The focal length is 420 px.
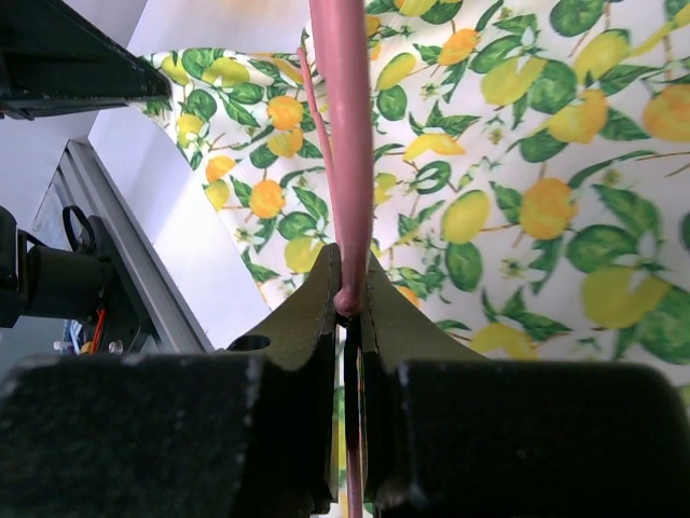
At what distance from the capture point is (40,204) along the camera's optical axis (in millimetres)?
580

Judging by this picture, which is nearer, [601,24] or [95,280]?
[601,24]

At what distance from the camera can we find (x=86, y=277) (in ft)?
1.28

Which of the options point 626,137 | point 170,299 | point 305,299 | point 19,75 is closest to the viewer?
point 305,299

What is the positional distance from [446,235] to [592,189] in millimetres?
65

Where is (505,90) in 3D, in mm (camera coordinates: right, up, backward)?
(74, 85, -200)

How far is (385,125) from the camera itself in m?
0.24

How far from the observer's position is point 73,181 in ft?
1.74

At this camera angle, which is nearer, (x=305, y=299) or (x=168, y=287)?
(x=305, y=299)

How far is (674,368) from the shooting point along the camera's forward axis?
14.2 centimetres

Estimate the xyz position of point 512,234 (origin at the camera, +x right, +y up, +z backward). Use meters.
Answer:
(0.072, 0.013, -0.186)

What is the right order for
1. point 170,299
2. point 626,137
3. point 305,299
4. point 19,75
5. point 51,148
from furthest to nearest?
point 51,148 → point 170,299 → point 19,75 → point 626,137 → point 305,299

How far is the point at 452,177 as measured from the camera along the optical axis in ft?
0.69

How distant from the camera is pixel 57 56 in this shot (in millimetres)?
226

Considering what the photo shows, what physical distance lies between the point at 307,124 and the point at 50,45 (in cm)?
14.7

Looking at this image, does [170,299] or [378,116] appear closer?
[378,116]

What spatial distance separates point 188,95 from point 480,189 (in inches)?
7.29

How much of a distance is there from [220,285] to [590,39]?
0.27 metres

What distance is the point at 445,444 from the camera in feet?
0.11

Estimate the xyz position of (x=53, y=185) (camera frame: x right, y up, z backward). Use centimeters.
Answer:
(-42.1, 11.2, -57.8)

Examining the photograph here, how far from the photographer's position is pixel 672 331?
144 mm

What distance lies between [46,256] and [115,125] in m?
0.23

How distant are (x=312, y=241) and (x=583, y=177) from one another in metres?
0.15
